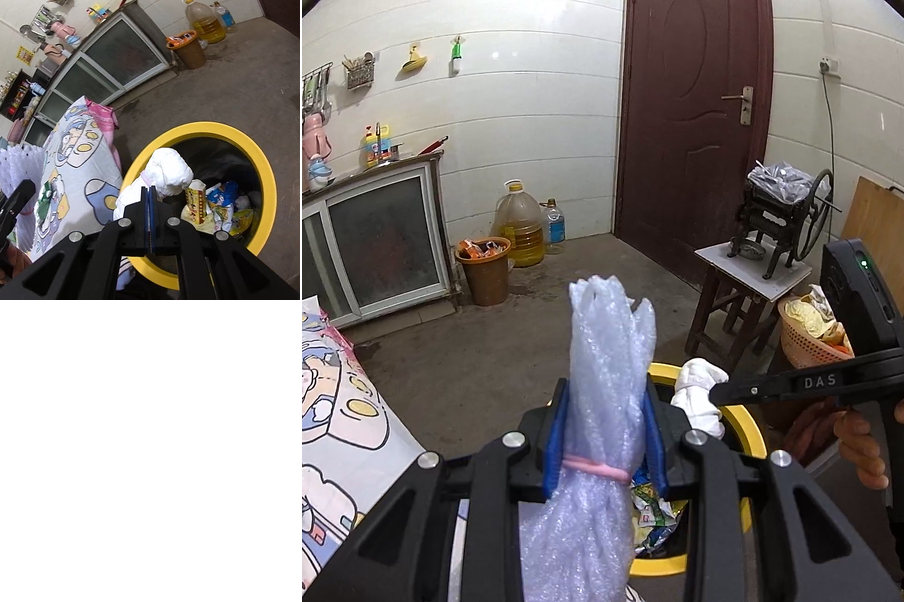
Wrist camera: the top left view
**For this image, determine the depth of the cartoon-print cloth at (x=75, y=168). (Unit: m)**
0.401 m

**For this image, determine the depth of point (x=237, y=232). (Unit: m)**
0.298 m

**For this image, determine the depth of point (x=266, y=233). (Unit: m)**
0.130 m

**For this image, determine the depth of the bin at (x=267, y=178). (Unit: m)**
0.160 m

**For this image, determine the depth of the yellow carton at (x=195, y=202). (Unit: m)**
0.371 m

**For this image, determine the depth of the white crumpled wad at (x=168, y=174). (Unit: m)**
0.128 m

